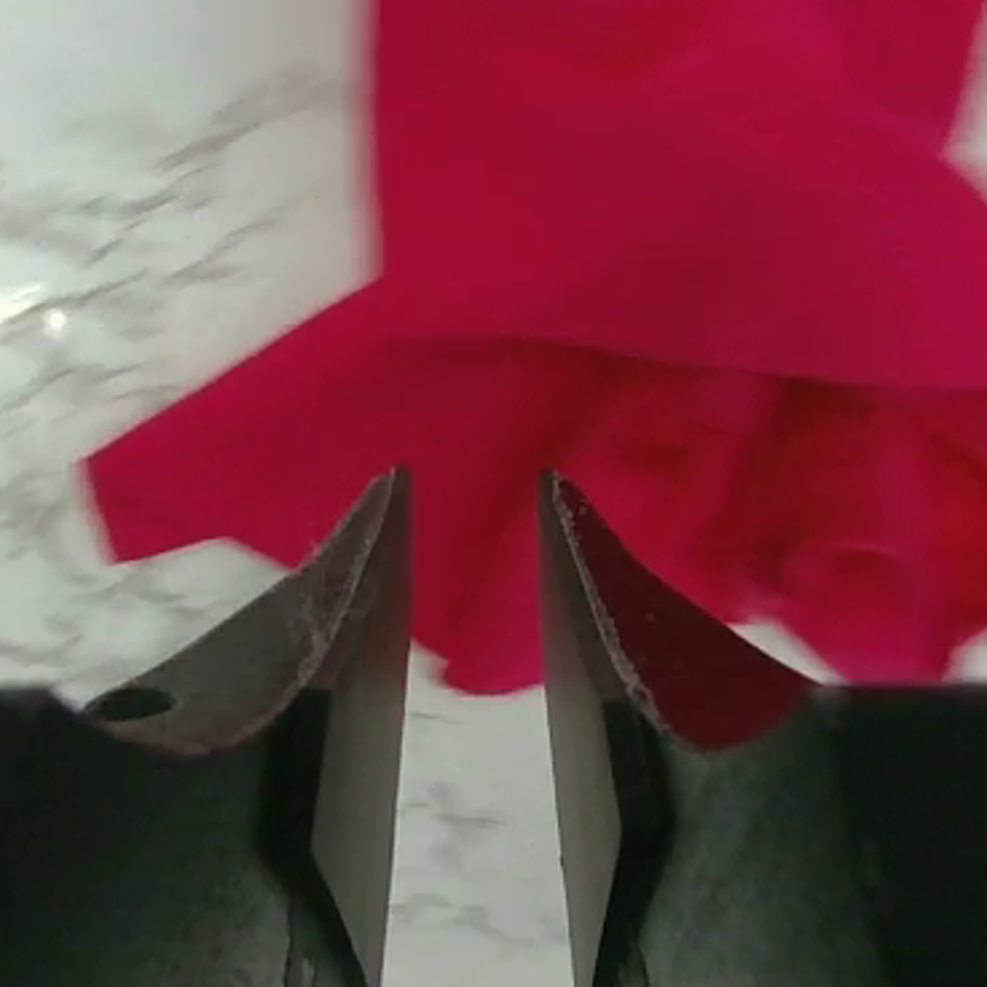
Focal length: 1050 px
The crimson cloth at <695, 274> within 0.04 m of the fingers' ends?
No.
